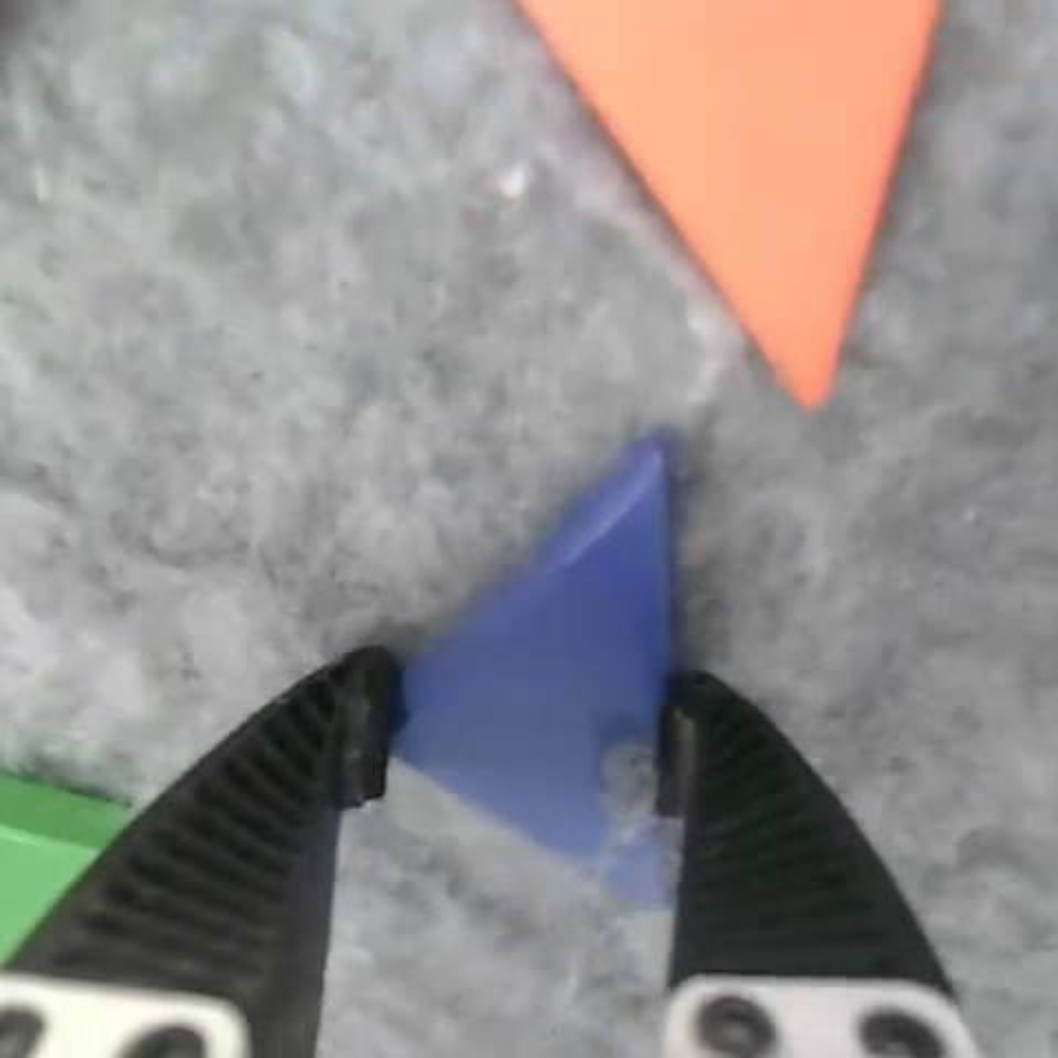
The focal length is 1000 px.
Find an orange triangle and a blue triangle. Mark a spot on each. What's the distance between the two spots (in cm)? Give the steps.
Orange triangle: pixel (761, 131), depth ≈ 9.2 cm
Blue triangle: pixel (560, 664), depth ≈ 11.9 cm
Gap across the image ≈ 5.6 cm
Depth gap = 11.9 - 9.2 = 2.7 cm
Total distance = sqrt(gap across the image^2 + depth gap^2) = sqrt(5.6^2 + 2.7^2) = 6.2 cm
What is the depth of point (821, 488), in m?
0.114
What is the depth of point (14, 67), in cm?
9.8
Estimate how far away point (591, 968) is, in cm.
15.1
